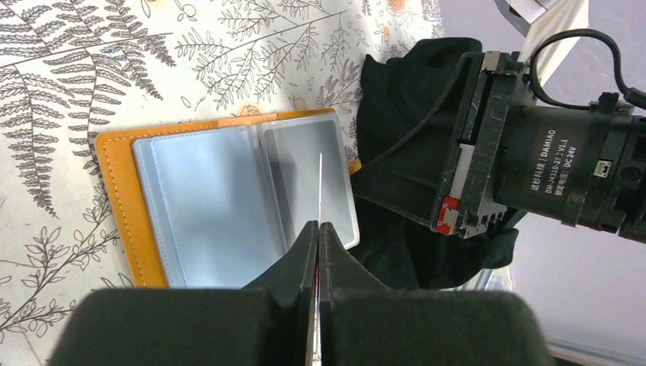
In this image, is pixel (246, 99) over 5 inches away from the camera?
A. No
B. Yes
B. Yes

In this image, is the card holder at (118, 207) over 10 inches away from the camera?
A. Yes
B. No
B. No

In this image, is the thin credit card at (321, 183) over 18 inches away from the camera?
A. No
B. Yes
A. No

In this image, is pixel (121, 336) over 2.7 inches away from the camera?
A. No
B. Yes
A. No

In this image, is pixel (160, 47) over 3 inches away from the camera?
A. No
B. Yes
B. Yes

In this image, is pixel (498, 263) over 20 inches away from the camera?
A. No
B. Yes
A. No

